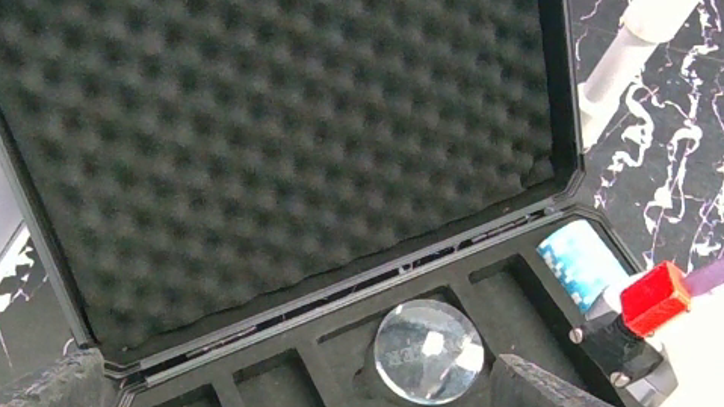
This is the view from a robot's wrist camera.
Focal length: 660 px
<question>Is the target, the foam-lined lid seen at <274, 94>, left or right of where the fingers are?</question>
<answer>left</answer>
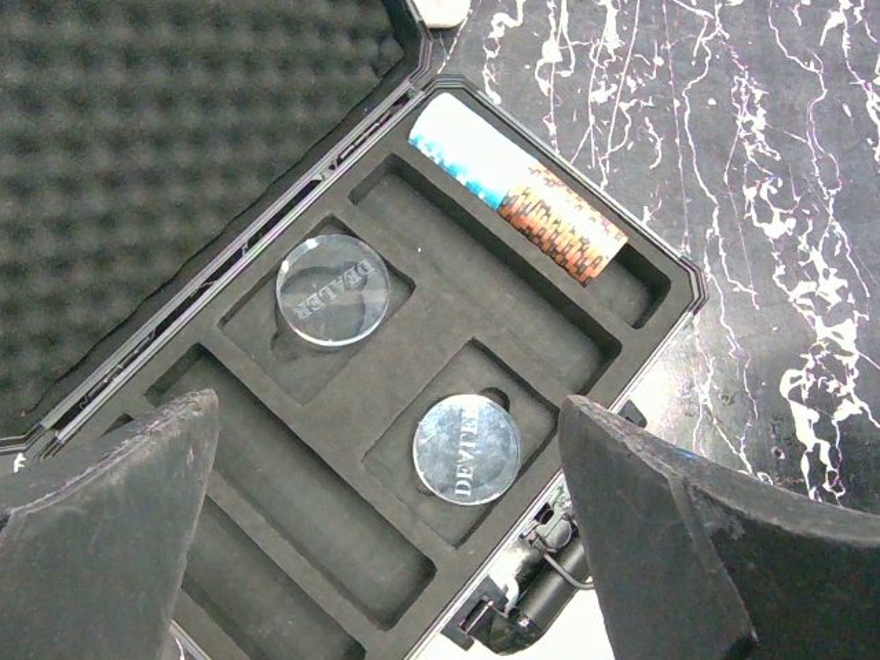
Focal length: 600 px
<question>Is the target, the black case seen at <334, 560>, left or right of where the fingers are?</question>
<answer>left</answer>
